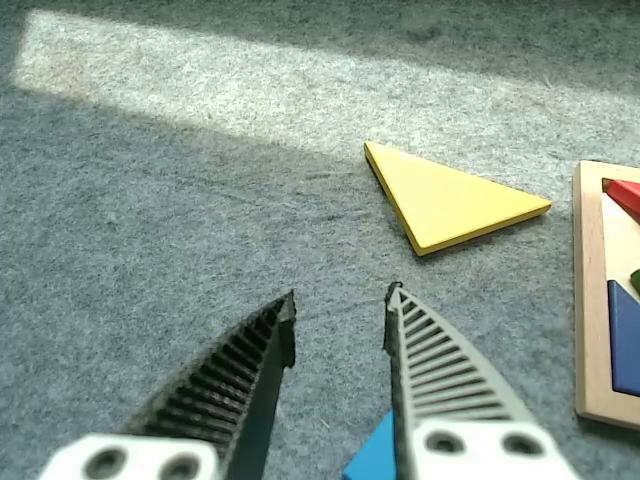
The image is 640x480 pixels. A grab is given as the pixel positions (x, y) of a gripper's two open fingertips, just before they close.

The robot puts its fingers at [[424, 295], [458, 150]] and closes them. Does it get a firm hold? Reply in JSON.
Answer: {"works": true}

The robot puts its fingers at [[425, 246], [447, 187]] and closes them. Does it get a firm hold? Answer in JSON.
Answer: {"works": false, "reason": "too_narrow"}

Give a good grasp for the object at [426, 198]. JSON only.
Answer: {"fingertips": [[412, 276], [458, 162]]}

